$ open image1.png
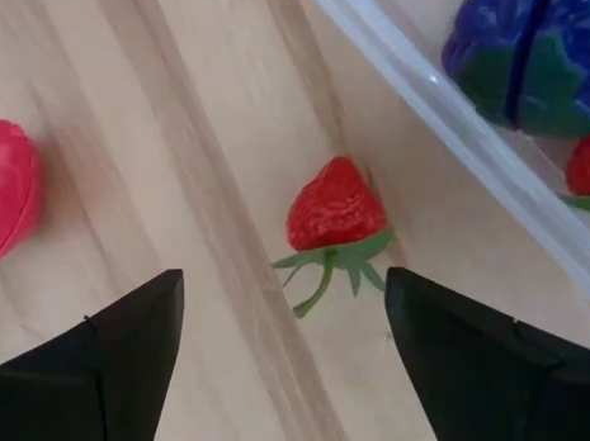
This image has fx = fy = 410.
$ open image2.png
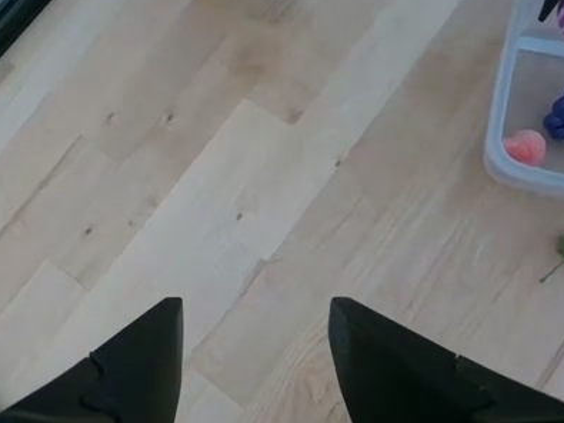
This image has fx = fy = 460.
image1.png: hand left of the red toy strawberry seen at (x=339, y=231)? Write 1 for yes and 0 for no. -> 1
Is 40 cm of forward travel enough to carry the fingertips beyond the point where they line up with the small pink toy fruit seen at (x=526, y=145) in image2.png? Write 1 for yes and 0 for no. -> 1
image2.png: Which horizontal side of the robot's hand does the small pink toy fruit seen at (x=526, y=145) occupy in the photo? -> right
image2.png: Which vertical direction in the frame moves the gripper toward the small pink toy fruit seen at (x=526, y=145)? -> up
